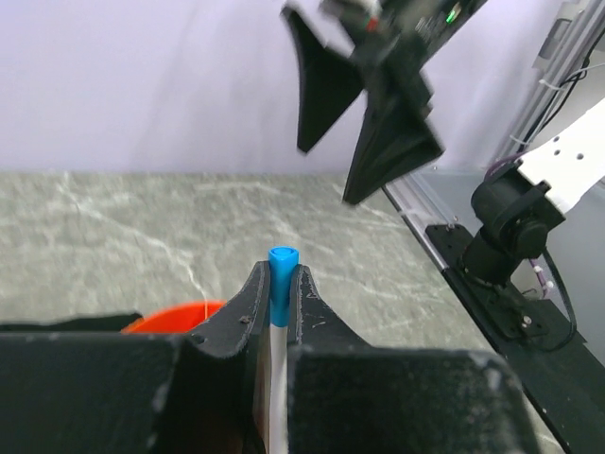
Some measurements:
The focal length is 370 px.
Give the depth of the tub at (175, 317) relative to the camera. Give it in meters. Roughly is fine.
0.27 meters.
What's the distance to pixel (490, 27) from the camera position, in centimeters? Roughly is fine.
59 centimeters.
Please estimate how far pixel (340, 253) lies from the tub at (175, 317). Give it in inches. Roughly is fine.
10 inches.
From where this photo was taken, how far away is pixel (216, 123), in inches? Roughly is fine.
22 inches.
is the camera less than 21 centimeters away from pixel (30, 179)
No.
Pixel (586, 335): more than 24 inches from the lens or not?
No.
